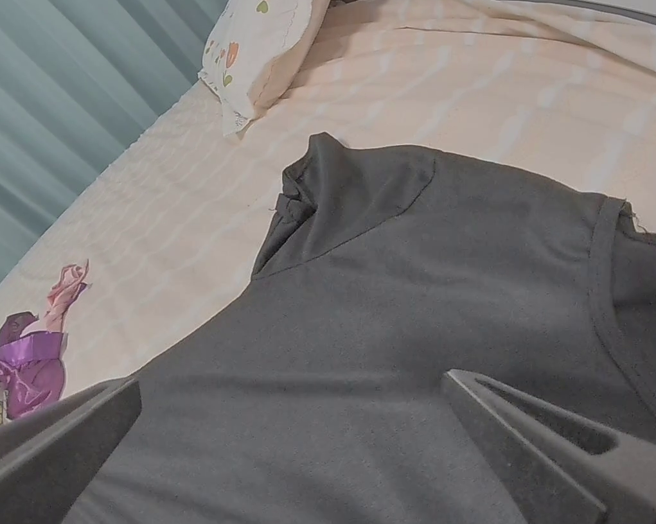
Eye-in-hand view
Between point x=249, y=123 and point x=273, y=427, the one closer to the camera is point x=273, y=427.
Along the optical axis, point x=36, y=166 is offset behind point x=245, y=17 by 27 inches.
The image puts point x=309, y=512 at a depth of 6 inches.
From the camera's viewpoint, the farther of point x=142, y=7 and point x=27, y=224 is point x=27, y=224.
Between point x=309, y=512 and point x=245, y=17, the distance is 24 inches.
